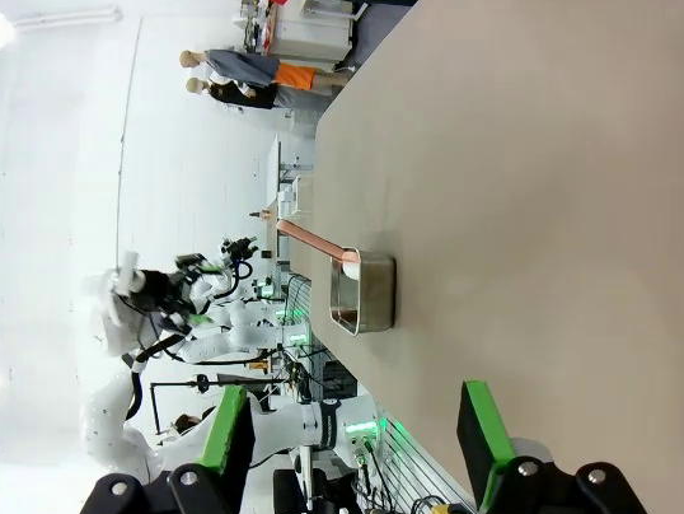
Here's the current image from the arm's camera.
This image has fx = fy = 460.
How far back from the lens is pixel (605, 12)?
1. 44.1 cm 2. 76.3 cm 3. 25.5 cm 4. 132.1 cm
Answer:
3
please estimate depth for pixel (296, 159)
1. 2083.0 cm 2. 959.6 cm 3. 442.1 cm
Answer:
3
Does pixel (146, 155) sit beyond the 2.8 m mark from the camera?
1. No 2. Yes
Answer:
2
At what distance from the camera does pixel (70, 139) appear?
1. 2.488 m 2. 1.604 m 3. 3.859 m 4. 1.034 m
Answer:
3
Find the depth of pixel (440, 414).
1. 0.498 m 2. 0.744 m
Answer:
1
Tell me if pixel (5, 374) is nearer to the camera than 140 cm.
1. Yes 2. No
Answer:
2
